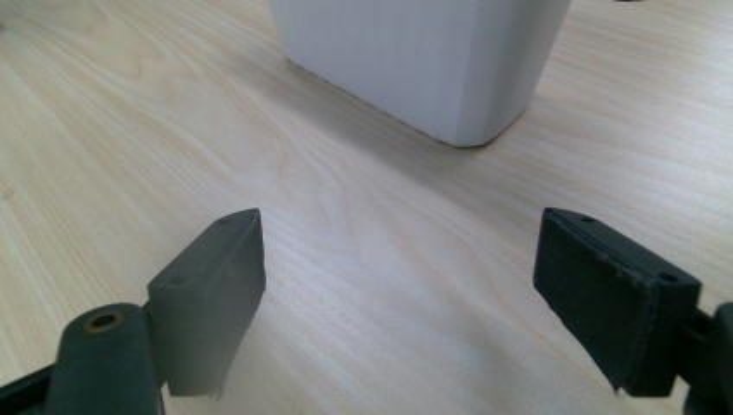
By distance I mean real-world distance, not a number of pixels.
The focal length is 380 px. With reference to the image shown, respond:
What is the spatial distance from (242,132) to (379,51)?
0.083 metres

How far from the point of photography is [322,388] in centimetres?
12.2

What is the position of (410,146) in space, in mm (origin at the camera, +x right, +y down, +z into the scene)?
(22, -30, 183)

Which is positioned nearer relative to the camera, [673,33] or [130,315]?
[130,315]

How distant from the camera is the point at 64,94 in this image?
8.93 inches

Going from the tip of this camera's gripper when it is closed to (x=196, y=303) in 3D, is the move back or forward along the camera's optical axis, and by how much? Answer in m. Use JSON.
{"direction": "back", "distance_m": 0.048}

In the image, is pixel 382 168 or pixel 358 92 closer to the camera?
pixel 382 168

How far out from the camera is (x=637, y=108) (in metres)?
0.191

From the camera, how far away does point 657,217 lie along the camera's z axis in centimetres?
15.3

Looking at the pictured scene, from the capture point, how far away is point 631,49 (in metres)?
0.220

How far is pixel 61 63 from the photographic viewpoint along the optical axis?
9.76 inches

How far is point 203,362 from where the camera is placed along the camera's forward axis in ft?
0.220

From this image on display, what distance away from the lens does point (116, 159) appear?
190 mm

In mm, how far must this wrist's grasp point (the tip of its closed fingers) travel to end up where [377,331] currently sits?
42

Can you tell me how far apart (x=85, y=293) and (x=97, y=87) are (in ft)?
0.478

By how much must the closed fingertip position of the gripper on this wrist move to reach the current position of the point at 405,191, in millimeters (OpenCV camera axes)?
(9, -14, 55)

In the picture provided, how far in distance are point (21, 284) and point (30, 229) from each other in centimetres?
2.9

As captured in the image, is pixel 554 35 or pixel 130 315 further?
pixel 554 35

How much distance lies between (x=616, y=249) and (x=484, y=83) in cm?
9.1

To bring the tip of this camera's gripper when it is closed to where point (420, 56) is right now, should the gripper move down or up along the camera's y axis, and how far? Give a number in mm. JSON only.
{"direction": "up", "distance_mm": 67}

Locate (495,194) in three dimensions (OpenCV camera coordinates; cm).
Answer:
(5.6, -0.5, 16.4)

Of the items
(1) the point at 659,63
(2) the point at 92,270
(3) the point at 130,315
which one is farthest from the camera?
(1) the point at 659,63

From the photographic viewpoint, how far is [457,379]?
0.122 meters

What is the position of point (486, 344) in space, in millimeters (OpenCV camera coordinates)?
(41, 47, 127)

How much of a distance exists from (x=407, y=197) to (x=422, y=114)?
40mm

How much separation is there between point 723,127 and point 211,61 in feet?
0.922

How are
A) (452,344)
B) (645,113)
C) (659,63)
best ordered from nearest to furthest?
(452,344)
(645,113)
(659,63)
